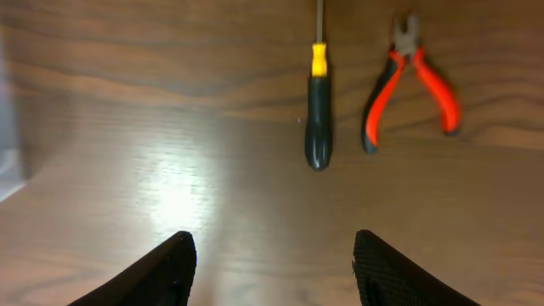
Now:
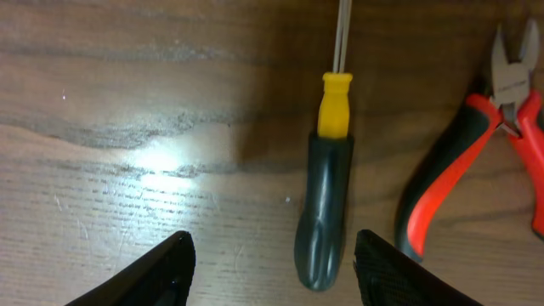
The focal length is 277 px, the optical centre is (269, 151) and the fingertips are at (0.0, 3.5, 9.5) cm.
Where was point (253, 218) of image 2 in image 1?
[278, 133]
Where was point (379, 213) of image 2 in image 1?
[351, 126]
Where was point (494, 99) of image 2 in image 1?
[399, 53]
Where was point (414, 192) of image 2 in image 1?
[368, 109]
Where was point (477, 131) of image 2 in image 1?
[393, 70]
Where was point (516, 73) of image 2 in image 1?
[407, 39]
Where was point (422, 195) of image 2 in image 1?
[371, 109]
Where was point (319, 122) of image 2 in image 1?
[312, 71]
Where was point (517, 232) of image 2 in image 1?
[433, 133]
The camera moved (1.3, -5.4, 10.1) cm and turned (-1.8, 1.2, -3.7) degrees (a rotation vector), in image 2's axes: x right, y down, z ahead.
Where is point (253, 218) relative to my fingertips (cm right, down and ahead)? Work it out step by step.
Same point in image 1: (278, 133)
Lens distortion: small
Corrected for the turn = (278, 133) rotated by (1.8, -1.2, 3.7) degrees = (274, 125)
Shift in y = 125 − 218 = -93 px
Pixels from centre = 125 − 151 = -26 px
Depth = (focal length × move down − pixels from centre × move ahead) ÷ shift = (277 × (-5.4) − (-26) × 10.1) ÷ (-93) = (-1495.8 − (-262.6)) ÷ (-93) = -1233.2 ÷ (-93) = 13.3 cm
Right of the camera = (x − centre x) × depth ÷ focal length = (253 − 269) × 13.3 ÷ 277 = -0.8 cm
Down from the camera = (y − centre y) × depth ÷ focal length = (218 − 151) × 13.3 ÷ 277 = 3.2 cm
From the fingertips = (right, down, depth) − fingertips = (-0.8, 3.2, 13.3) − (0.0, 3.5, 9.5) = (-0.8, -0.3, 3.8) cm
Between the fingers? no
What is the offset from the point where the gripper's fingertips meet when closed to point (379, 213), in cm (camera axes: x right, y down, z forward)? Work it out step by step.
Same point in image 1: (351, 126)
Lens distortion: small
Corrected for the turn = (351, 126) rotated by (1.8, -1.2, 3.7) degrees = (347, 123)
Shift in y = 123 − 213 = -90 px
Pixels from centre = 123 − 151 = -28 px
Depth = (focal length × move down − pixels from centre × move ahead) ÷ shift = (277 × (-5.4) − (-28) × 10.1) ÷ (-90) = (-1495.8 − (-282.8)) ÷ (-90) = -1213 ÷ (-90) = 13.5 cm
Right of the camera = (x − centre x) × depth ÷ focal length = (379 − 269) × 13.5 ÷ 277 = 5.4 cm
Down from the camera = (y − centre y) × depth ÷ focal length = (213 − 151) × 13.5 ÷ 277 = 3.0 cm
From the fingertips = (right, down, depth) − fingertips = (5.4, 3.0, 13.5) − (0.0, 3.5, 9.5) = (5.4, -0.5, 4.0) cm
Between the fingers? no
